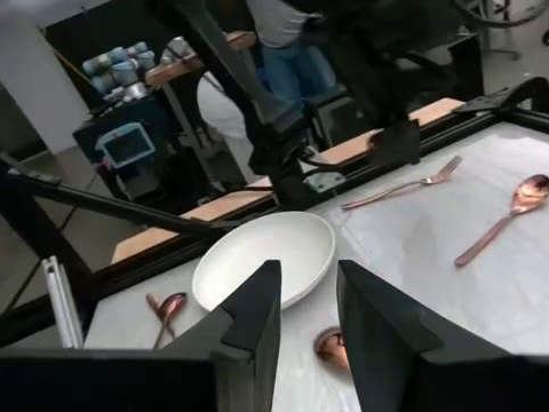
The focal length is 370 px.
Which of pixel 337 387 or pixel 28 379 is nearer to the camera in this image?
pixel 28 379

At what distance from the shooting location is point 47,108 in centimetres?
429.6

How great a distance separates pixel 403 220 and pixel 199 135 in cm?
224.3

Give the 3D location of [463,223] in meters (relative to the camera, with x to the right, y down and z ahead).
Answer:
(0.225, 0.021, 0.437)

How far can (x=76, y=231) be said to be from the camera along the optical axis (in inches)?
123.38

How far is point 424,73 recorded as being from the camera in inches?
15.35

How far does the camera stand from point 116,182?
98.98 inches

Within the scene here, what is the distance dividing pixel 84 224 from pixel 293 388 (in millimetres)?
3316

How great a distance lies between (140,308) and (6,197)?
22.9 centimetres

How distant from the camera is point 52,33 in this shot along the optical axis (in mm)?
3479

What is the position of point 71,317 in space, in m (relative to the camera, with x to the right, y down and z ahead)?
(-0.282, 0.155, 0.510)

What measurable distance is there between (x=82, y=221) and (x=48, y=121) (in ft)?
6.00

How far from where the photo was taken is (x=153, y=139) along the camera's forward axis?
244.2 cm

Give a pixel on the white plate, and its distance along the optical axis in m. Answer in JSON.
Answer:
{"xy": [252, 247], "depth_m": 0.536}

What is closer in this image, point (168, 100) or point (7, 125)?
point (168, 100)

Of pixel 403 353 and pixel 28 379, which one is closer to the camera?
pixel 28 379

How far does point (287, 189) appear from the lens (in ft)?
1.90

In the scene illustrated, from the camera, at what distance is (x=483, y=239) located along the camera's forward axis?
40.4cm
